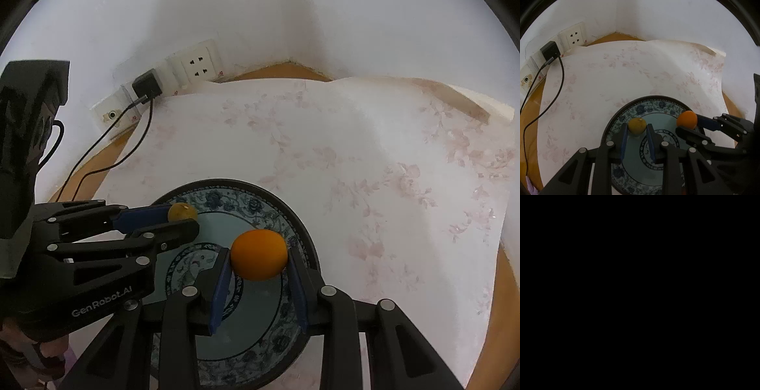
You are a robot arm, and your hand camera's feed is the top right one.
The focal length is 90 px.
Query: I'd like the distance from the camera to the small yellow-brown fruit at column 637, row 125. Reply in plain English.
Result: I'd estimate 11 cm.
